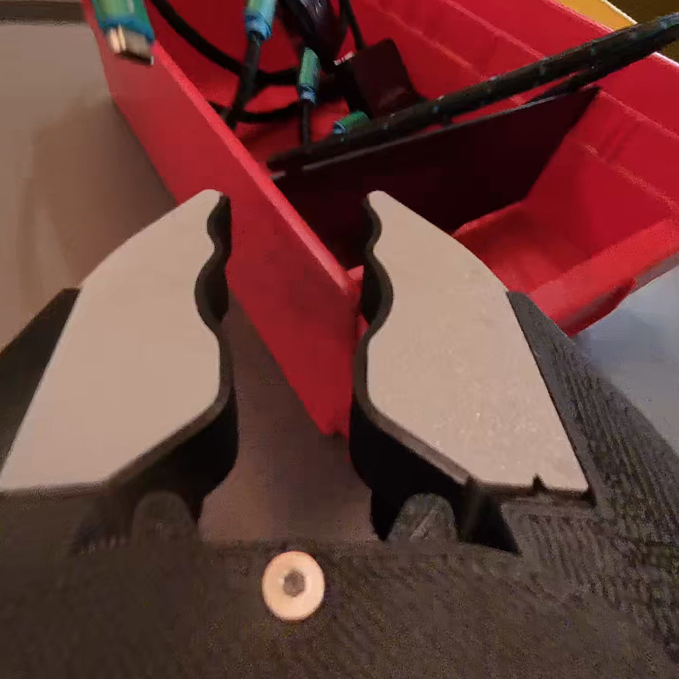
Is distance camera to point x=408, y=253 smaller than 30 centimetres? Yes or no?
Yes
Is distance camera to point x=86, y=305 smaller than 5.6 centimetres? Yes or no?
No
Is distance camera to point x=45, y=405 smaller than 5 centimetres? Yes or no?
No
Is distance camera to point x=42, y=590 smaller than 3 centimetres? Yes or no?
No
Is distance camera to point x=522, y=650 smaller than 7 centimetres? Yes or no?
Yes
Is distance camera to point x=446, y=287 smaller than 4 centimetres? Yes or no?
No
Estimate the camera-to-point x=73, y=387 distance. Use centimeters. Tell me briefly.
7.4 centimetres.
